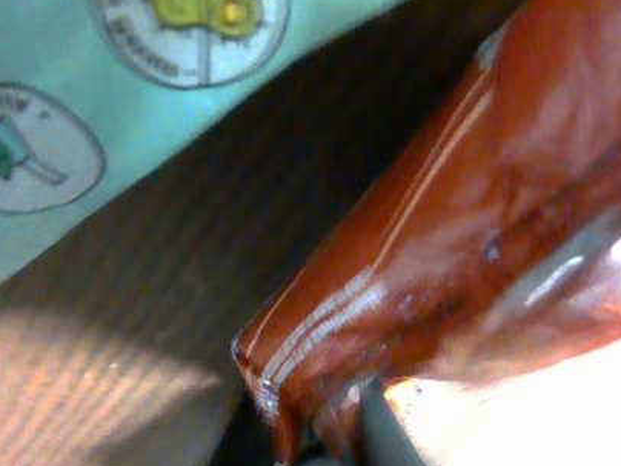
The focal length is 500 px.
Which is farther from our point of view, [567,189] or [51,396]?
[51,396]

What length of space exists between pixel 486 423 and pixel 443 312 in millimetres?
47

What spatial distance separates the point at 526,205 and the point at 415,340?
0.027m

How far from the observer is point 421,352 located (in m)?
0.080

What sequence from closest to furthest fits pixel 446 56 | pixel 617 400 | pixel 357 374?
pixel 446 56 → pixel 357 374 → pixel 617 400

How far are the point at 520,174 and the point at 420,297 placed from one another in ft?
0.074

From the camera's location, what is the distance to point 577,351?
0.082 m

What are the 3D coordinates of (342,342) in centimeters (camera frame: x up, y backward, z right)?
(-1.7, -7.8, 0.5)

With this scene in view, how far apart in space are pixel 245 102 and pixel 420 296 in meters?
0.038

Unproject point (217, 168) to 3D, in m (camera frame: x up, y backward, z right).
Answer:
(0.009, -0.070, -0.013)

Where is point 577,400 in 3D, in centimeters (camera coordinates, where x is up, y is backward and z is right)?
(-3.5, -10.3, 5.5)

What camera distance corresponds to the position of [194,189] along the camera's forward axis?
2.83 inches

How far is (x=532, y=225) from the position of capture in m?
0.068

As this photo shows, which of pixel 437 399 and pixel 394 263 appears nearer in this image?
pixel 394 263

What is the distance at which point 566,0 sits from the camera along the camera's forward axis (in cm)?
5.6

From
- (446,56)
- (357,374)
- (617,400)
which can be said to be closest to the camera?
(446,56)

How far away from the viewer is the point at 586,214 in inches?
2.62

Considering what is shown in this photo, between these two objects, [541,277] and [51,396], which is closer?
[541,277]

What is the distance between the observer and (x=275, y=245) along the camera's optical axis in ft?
0.256

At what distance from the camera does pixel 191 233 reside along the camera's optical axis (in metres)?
0.076

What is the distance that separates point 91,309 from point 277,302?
0.033m

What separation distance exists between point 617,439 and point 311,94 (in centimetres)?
10.7

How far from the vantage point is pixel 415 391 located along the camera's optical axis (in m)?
0.091
